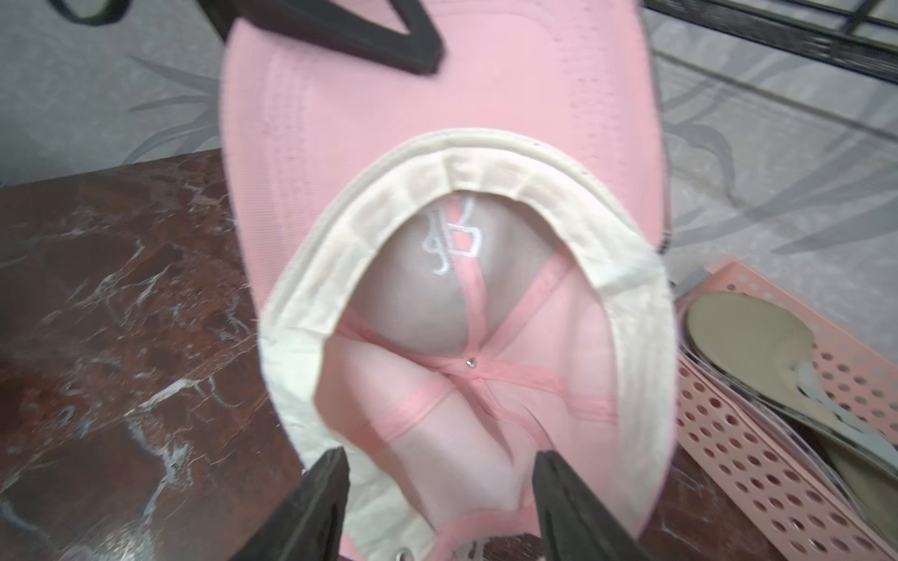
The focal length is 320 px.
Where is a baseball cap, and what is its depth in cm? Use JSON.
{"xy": [450, 207], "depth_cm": 16.0}
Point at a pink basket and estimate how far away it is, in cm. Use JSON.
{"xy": [806, 521], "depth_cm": 24.0}
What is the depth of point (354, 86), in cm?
13.4
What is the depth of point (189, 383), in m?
0.288
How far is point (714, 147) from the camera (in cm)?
41.6
